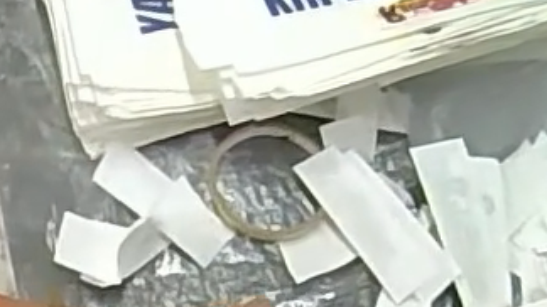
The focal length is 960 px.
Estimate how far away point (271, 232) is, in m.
0.64
